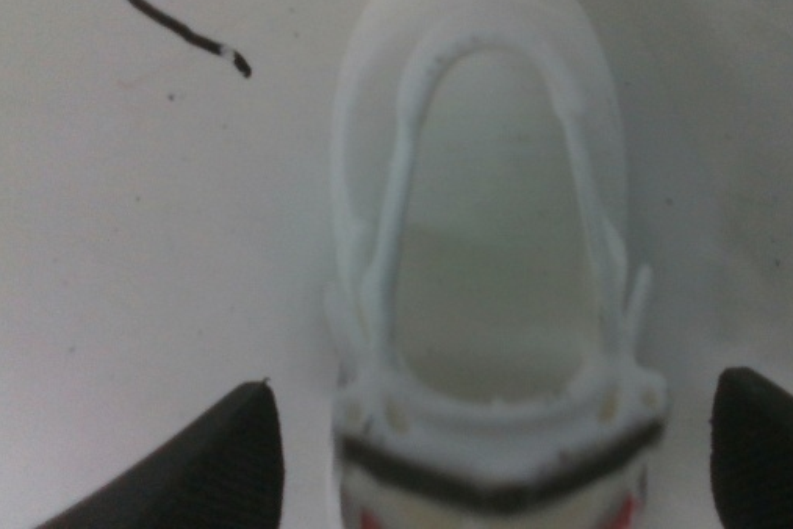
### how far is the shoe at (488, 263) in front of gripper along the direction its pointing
2.0cm

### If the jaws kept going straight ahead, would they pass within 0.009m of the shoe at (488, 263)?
No

